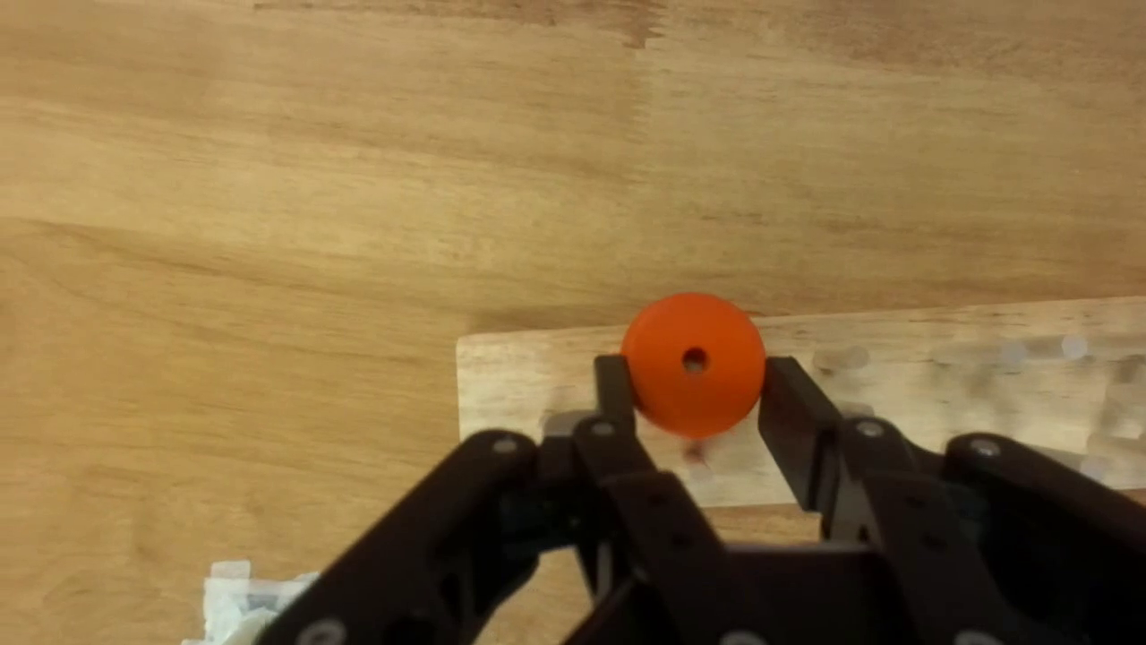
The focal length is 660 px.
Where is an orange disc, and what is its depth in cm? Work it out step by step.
Pixel: (690, 346)
Endpoints: (676, 295), (717, 432)
Apparent size = √((717 − 676)² + (432 − 295)²) = 143 px
Physical size ≈ 3.6 cm
Distance from the camera = focal length × physical size ÷ apparent size = 660 × 3.6 ÷ 143 = 16.6 cm
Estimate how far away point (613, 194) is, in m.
0.209
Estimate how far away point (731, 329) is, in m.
0.165
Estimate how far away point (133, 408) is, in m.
0.211
